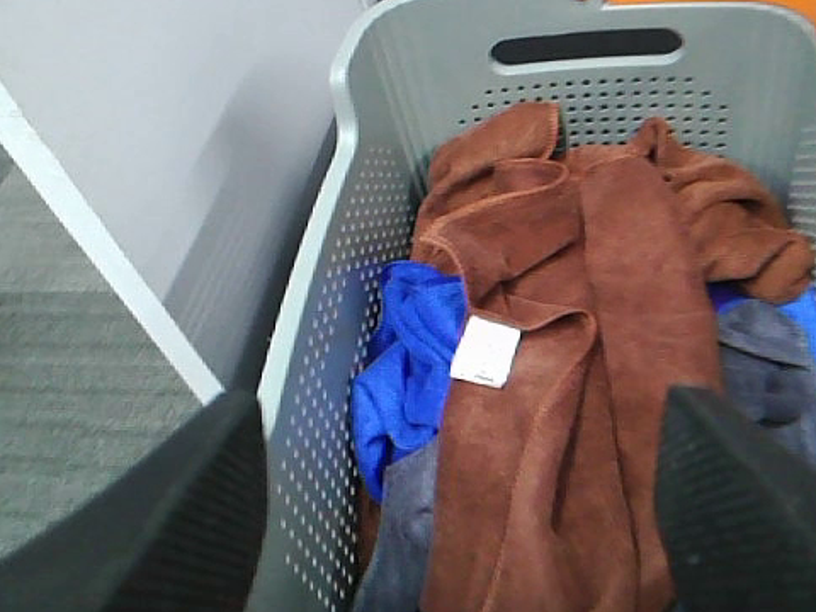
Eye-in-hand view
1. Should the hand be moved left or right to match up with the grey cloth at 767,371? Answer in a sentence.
To center on the grey cloth at 767,371, the arm must translate right.
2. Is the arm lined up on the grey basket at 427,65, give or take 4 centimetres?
Yes.
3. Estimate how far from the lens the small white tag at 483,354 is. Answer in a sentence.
The estimated depth of the small white tag at 483,354 from the camera is 40.5 centimetres.
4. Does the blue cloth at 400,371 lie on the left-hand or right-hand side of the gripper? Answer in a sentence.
For alignment with the blue cloth at 400,371, the direction of travel is left.
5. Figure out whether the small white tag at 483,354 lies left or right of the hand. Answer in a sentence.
To center on the small white tag at 483,354, the arm must translate right.
